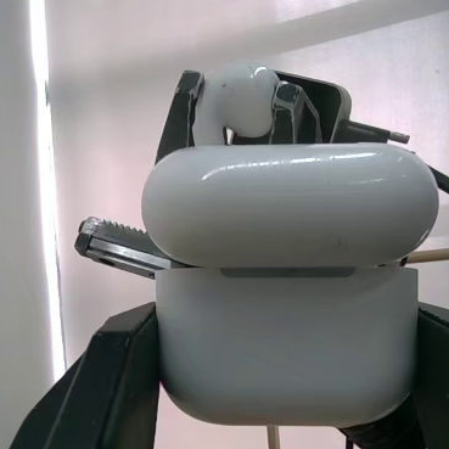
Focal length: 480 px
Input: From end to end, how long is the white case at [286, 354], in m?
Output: 0.047 m
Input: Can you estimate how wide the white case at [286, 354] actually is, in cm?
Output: 2.8 cm
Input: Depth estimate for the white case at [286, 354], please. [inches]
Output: 3.4 in
